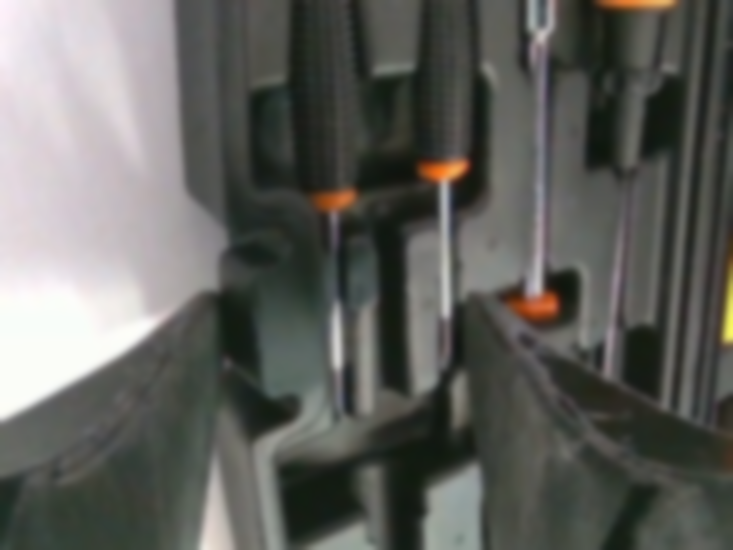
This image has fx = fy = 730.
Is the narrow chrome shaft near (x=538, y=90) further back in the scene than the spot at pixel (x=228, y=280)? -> Yep.
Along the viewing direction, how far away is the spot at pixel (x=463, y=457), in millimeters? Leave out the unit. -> 188
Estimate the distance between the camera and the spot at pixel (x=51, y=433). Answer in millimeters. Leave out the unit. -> 80
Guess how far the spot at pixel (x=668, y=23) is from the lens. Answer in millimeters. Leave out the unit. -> 183
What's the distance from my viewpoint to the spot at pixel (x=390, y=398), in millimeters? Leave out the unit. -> 174
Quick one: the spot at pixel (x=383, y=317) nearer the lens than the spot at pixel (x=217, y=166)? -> Nope.
